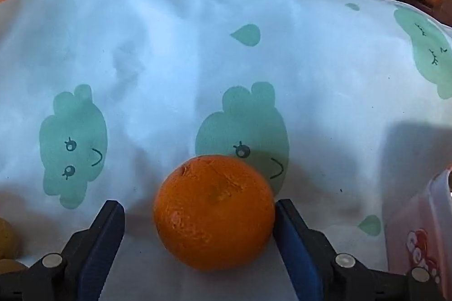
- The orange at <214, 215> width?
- 4.5 cm
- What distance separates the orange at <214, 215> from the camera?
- 9.1 cm
